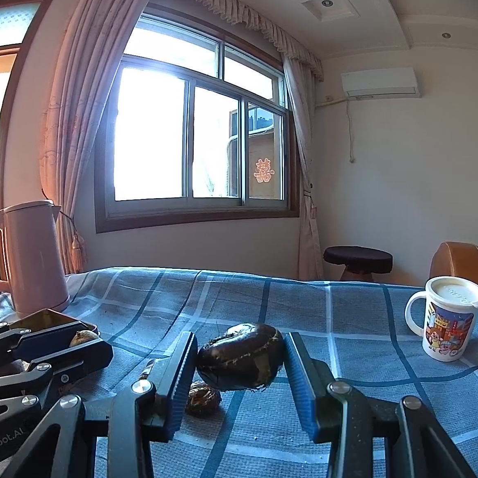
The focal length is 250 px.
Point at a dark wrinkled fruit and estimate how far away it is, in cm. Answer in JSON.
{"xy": [242, 356], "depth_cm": 9.9}
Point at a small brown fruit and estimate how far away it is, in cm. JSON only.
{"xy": [203, 397], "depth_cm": 20.9}
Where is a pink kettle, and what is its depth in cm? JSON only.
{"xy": [30, 257], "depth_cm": 36.4}
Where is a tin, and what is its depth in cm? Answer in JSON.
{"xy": [47, 317], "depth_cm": 31.6}
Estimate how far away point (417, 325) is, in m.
0.310
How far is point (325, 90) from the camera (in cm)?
205.9
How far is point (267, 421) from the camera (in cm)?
20.0
